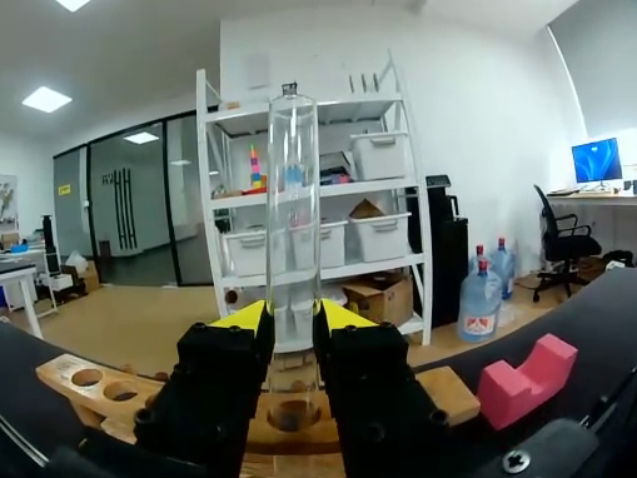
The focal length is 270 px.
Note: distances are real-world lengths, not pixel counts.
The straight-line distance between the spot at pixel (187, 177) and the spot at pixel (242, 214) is 5.6 feet.
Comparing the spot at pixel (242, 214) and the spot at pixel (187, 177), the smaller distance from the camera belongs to the spot at pixel (242, 214).
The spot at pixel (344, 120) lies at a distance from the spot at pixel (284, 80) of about 1.8 feet.
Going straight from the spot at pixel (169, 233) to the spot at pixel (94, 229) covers 4.9 feet.
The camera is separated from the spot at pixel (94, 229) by 9.7 feet.
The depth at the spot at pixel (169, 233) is 10.0 feet.
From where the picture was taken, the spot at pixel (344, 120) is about 5.4 feet away.
